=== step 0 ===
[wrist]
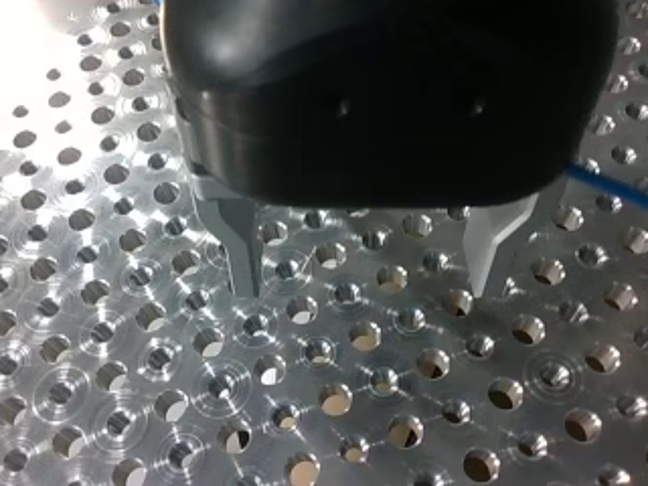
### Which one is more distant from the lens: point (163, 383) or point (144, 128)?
Of point (163, 383) and point (144, 128), the more distant from the viewpoint is point (144, 128).

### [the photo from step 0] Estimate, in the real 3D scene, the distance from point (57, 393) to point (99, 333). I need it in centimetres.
In the real scene, point (57, 393) and point (99, 333) are separated by 2.0 cm, point to point.

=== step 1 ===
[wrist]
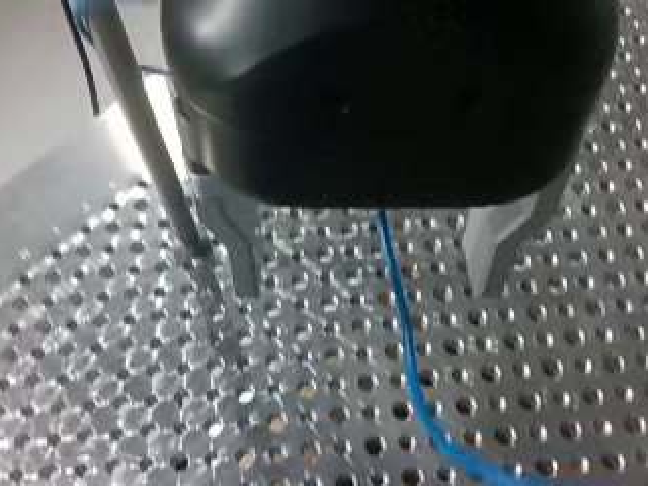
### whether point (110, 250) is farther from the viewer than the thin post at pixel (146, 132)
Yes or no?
Yes.

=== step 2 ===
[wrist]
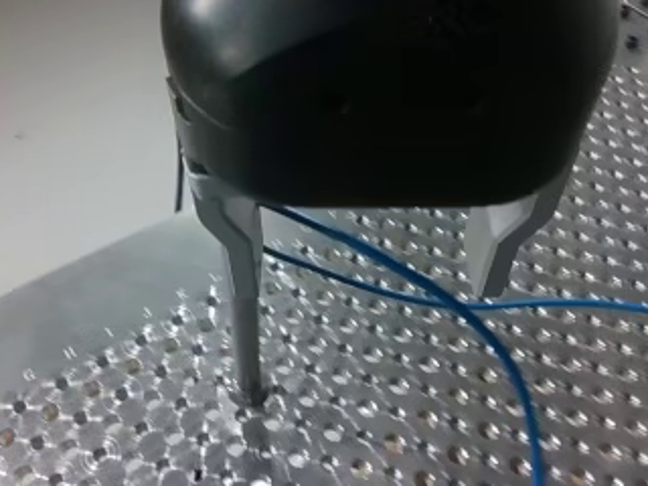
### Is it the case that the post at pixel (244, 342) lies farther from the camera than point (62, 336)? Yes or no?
No.

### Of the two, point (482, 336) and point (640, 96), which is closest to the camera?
Of point (482, 336) and point (640, 96), the camera is closer to point (482, 336).

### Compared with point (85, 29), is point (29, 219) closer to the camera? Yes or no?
Yes.

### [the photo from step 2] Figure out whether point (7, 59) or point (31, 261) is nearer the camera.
Between point (7, 59) and point (31, 261), the nearer to the camera turns out to be point (31, 261).

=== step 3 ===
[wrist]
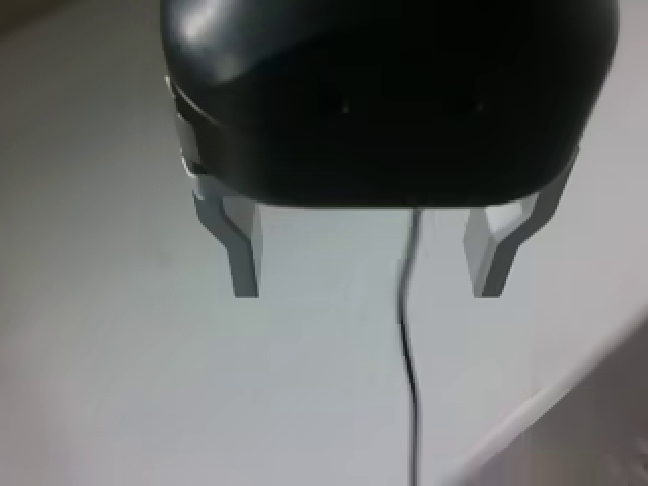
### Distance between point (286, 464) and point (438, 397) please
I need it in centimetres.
Straight-line distance, point (286, 464) to point (438, 397): 27.3 cm.

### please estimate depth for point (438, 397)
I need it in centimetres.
Point (438, 397) has a depth from the camera of 98.2 cm.

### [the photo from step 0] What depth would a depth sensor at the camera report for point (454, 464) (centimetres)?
Point (454, 464) lies at roughly 15.4 cm from the camera.

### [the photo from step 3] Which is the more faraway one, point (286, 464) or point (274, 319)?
For point (286, 464) versus point (274, 319), the deeper object is point (274, 319).

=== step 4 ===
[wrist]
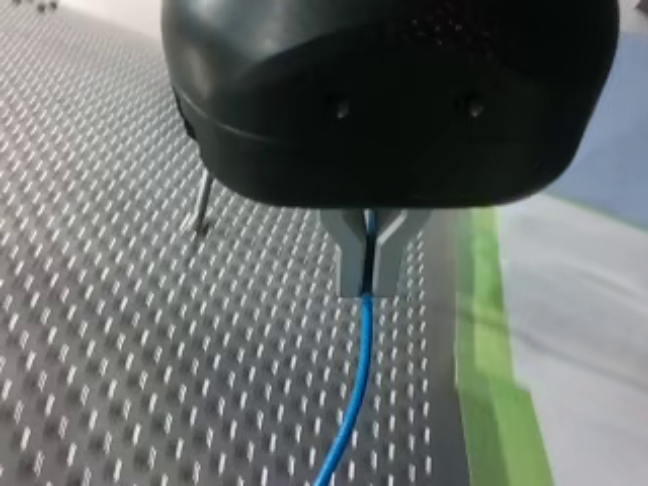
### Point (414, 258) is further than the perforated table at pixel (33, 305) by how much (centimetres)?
Point (414, 258) is more remote from the camera than the perforated table at pixel (33, 305) by 18.3 cm.

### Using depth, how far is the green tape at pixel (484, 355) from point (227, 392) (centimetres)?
Point (227, 392) lies at a distance from the green tape at pixel (484, 355) of about 18.9 cm.

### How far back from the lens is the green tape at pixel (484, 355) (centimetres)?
From the look of it, the green tape at pixel (484, 355) is 41.3 cm from the camera.

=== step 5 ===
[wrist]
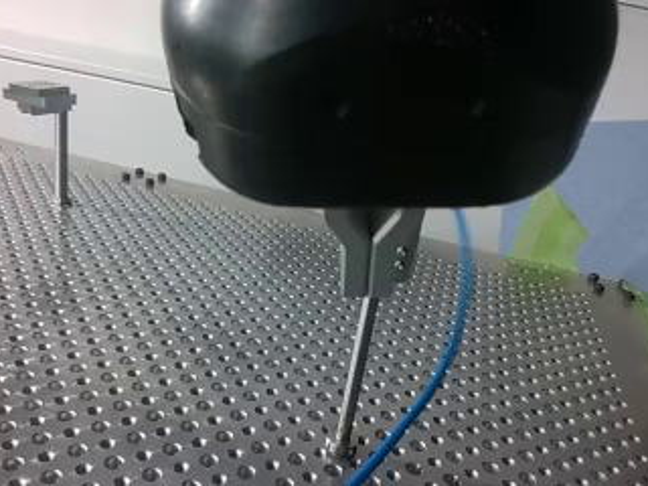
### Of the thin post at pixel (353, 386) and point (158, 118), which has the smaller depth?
The nearer to the camera, of the thin post at pixel (353, 386) and point (158, 118), is the thin post at pixel (353, 386).

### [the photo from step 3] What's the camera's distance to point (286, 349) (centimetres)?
From the lens, point (286, 349) is about 113.5 cm away.

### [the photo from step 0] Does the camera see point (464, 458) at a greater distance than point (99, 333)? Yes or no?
No.

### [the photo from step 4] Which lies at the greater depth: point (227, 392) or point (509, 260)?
Depth comparison of point (227, 392) and point (509, 260): the farther is point (509, 260).

